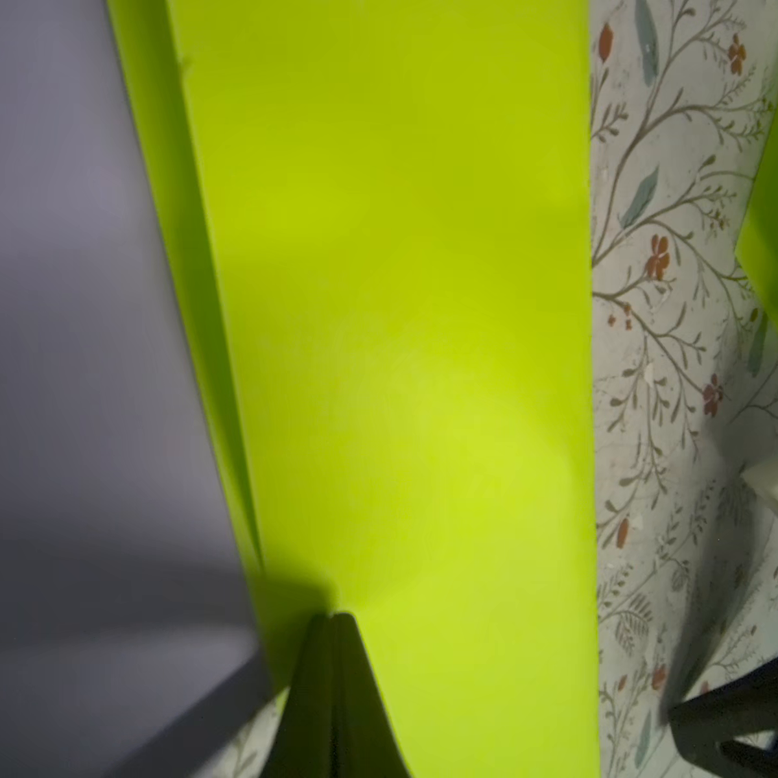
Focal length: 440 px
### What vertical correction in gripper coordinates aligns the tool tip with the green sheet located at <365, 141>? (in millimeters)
90 millimeters up

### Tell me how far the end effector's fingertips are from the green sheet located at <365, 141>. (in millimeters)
approx. 95 millimeters

